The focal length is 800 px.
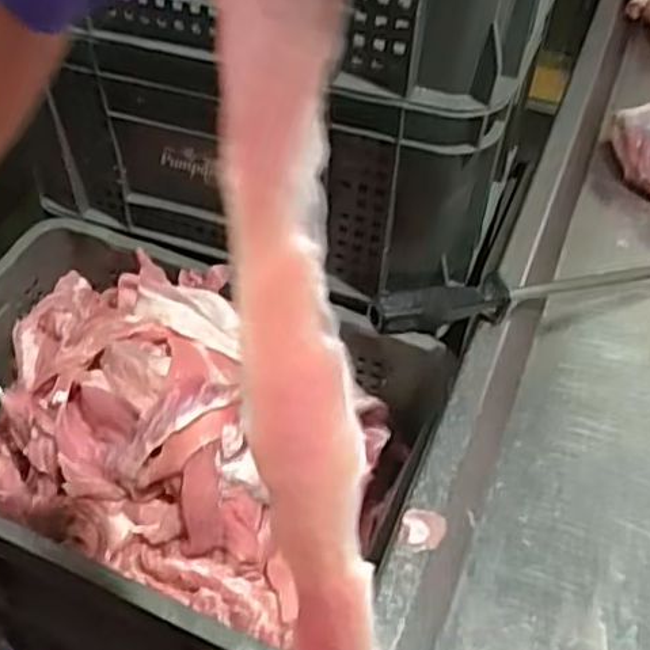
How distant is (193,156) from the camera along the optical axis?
804 mm

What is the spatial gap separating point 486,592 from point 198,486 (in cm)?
25.6

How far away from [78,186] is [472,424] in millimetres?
508

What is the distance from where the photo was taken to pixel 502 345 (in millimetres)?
695

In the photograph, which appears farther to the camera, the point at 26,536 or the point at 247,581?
the point at 247,581

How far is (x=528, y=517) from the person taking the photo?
60.9cm

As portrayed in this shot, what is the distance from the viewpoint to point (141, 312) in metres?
0.79

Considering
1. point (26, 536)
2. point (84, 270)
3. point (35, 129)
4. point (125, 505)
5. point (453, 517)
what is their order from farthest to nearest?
point (84, 270) → point (35, 129) → point (125, 505) → point (26, 536) → point (453, 517)

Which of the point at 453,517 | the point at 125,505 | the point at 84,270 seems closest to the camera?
the point at 453,517

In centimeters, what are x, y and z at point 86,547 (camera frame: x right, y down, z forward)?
(-21.0, 19.4, 68.8)

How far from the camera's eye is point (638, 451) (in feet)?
2.16

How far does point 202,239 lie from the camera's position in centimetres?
87.3

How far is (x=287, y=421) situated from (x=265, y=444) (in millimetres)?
13

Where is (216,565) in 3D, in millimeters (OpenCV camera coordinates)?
(-103, 222, 740)

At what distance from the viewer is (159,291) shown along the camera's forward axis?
2.607ft

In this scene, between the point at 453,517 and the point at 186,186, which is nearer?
the point at 453,517

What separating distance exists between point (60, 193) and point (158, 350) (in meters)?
0.26

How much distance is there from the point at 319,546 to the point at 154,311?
0.52m

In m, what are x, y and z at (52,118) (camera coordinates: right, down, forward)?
(-0.285, -0.214, 0.810)

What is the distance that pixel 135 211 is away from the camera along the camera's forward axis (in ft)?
2.86

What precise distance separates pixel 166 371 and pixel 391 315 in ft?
0.73

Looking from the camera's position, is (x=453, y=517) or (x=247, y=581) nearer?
(x=453, y=517)

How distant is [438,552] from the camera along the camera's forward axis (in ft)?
1.86
